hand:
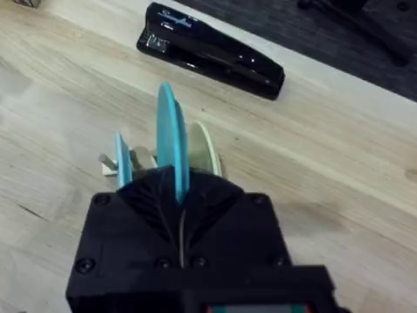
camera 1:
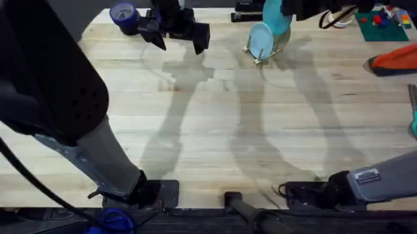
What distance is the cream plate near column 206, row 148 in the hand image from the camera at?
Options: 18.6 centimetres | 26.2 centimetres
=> 26.2 centimetres
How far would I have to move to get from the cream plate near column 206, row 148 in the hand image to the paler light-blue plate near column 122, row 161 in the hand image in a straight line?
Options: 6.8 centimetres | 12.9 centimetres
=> 6.8 centimetres
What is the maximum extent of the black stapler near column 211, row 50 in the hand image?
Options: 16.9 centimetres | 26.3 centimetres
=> 16.9 centimetres
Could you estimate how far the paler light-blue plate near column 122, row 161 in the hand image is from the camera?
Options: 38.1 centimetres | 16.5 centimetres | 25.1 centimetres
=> 25.1 centimetres
